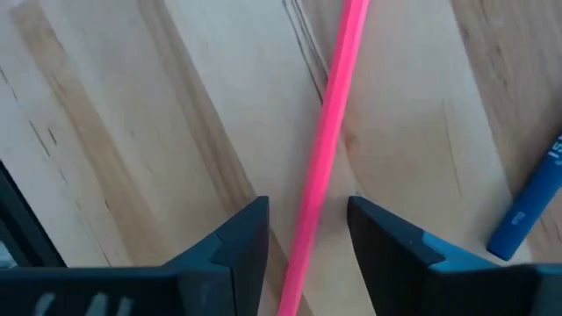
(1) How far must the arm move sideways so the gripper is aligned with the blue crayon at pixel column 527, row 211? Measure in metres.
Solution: 0.069 m right to line up with the blue crayon at pixel column 527, row 211.
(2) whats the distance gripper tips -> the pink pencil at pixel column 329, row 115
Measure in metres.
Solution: 0.037 m.
